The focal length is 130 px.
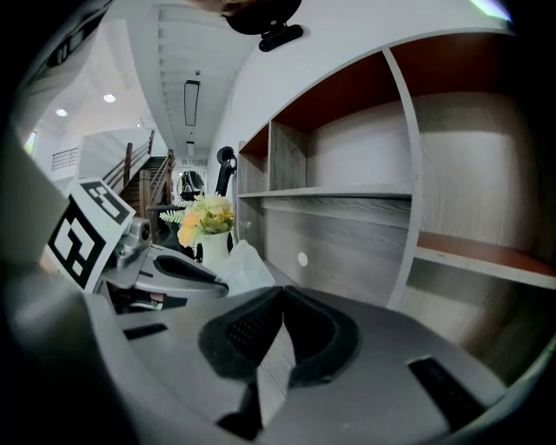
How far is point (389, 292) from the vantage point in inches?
8.34

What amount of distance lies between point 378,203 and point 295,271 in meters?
0.37

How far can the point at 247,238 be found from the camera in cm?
65.2

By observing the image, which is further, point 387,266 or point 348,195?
point 387,266

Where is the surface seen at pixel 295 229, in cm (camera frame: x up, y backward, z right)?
(-3.0, -46.0, 5.0)

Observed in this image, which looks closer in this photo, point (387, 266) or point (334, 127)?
point (387, 266)

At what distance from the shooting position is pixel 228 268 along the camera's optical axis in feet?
0.54

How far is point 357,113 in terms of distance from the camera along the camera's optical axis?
23.4 centimetres

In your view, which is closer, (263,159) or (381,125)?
(381,125)

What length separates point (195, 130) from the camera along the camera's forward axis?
2.49 metres

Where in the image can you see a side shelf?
(486, 255)

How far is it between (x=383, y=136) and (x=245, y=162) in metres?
0.55

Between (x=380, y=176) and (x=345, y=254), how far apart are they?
197 millimetres

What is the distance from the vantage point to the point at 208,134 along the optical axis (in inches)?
108.60

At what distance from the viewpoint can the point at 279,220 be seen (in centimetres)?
54.0

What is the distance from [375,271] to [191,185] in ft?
5.94

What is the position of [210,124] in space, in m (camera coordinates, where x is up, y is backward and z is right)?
(2.185, -2.362, -1.598)

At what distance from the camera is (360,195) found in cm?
17.4
